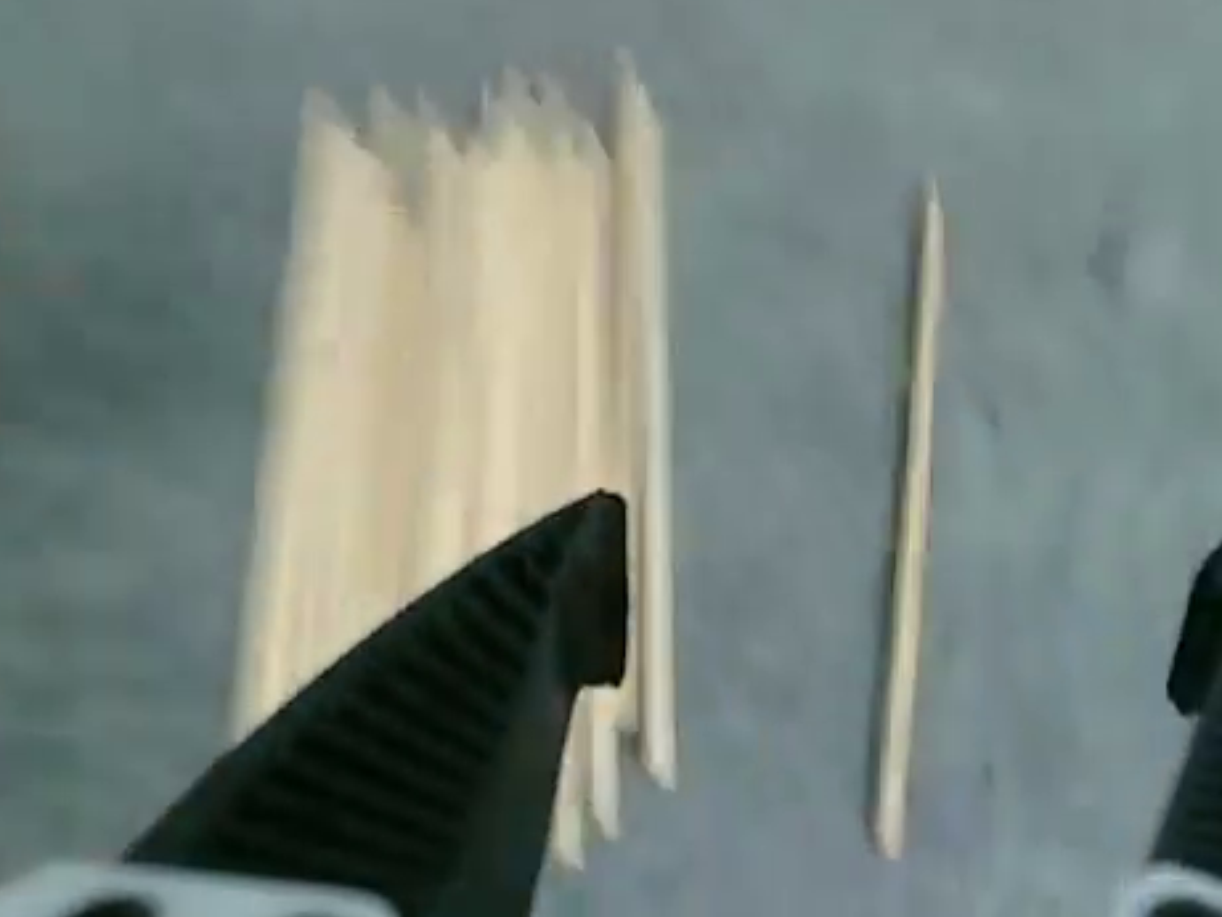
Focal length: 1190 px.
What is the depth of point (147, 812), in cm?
27.0
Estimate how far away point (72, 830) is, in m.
0.265
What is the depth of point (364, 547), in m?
0.298
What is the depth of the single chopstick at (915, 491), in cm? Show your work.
True size ≈ 18.6 cm
Edges: (886, 854), (939, 199)
Apparent size = sqrt((939 - 886)^2 + (854 - 199)^2) = 657 px
Depth = focal length * true size / apparent size = 1190 * 18.6 / 657 = 33.7 cm
